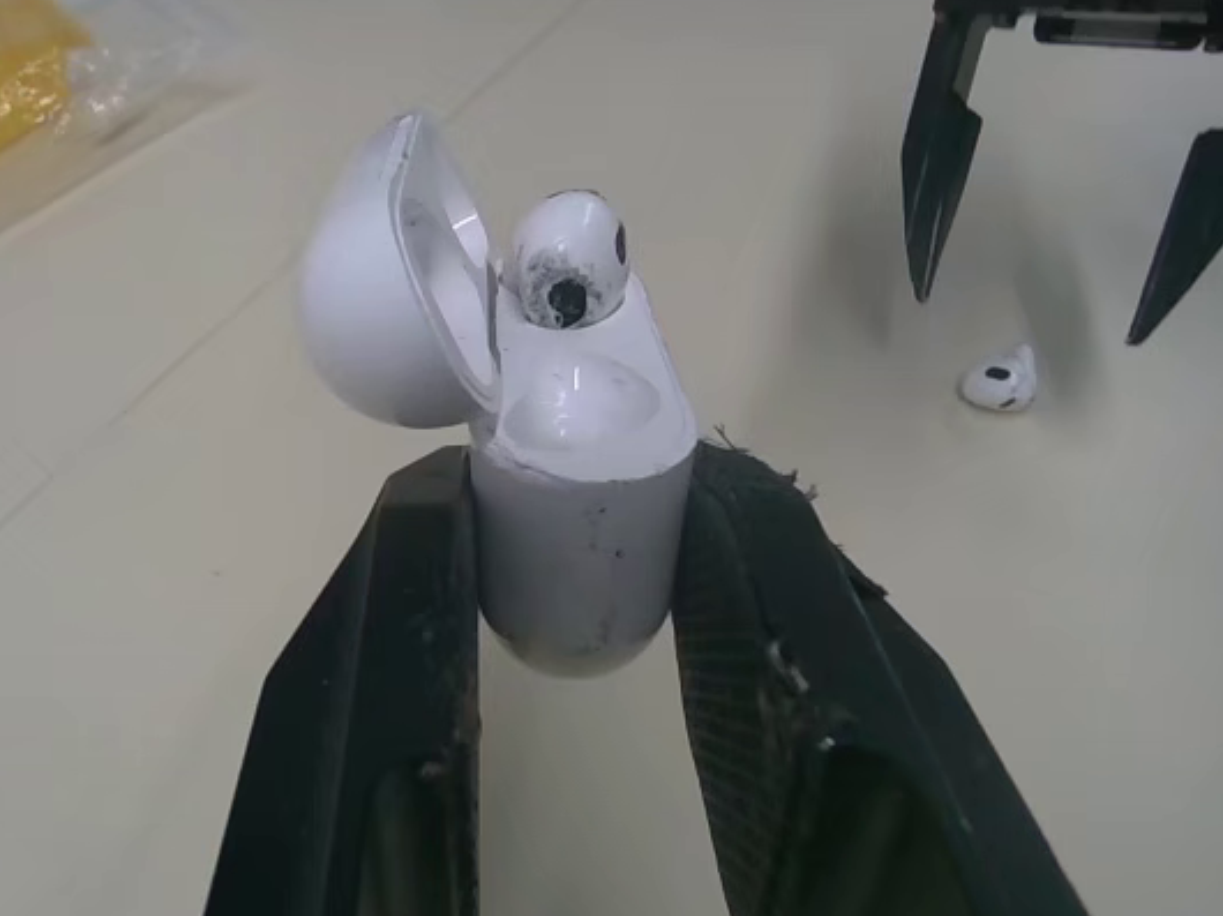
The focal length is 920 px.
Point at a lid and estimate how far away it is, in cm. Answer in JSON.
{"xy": [395, 266], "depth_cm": 7.1}
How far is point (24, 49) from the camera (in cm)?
46.9
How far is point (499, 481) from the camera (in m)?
0.08
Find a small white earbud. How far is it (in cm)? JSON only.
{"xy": [1000, 381], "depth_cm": 25.2}
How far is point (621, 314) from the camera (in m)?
0.09
